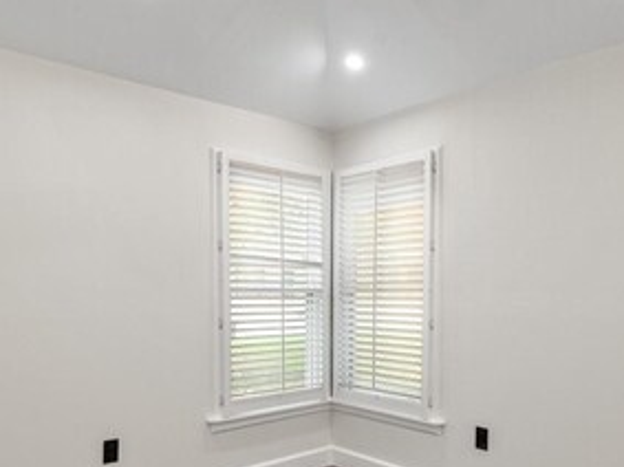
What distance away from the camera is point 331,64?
3.50 metres

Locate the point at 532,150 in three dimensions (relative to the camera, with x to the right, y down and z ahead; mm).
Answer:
(1131, -402, 3035)

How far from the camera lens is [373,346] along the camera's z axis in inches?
147

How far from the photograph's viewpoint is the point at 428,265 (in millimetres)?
3440

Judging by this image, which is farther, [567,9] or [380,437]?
[380,437]

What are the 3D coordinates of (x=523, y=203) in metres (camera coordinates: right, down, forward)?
(1.10, -0.14, 3.05)

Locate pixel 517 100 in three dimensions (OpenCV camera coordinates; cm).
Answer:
(107, -67, 314)

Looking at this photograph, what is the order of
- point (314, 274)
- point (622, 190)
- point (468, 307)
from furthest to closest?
point (314, 274)
point (468, 307)
point (622, 190)

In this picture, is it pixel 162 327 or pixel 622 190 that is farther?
pixel 162 327

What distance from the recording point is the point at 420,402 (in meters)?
3.41

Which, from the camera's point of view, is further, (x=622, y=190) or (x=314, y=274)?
(x=314, y=274)

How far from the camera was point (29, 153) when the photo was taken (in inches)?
117

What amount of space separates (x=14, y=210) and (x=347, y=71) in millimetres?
1880

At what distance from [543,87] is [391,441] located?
221cm

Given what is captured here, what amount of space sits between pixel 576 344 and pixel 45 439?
2605 millimetres

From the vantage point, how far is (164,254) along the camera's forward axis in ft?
11.0

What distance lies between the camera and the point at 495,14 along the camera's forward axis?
112 inches

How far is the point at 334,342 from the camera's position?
405cm

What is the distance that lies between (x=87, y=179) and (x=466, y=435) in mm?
2415

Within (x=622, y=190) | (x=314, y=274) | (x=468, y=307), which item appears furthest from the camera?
(x=314, y=274)

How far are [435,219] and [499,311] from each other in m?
0.68

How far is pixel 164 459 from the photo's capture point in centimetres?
324

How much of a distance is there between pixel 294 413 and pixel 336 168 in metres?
1.68
